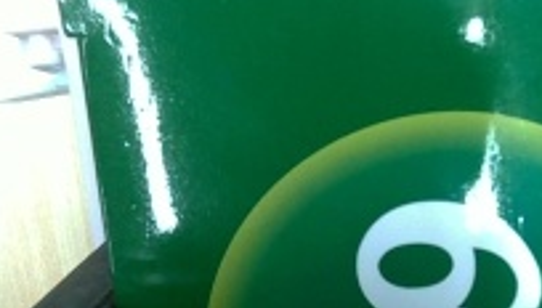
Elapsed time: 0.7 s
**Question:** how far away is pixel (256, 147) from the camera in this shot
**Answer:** 2.6 inches

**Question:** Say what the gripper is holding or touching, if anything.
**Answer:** No gripper contact can be clearly made out in this view.

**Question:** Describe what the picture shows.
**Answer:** A close-up of a shiny green surface with a yellow-green ring and part of a white logo, with bright reflections on it and a pale wood-like surface at the left.

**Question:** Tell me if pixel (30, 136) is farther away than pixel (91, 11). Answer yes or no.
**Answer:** yes

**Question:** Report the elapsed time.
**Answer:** The elapsed time is 0.7 s.

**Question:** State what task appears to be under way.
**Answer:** The task isn't clear, but the camera seems to be very close to a glossy green item, perhaps to pick it up or inspect it.

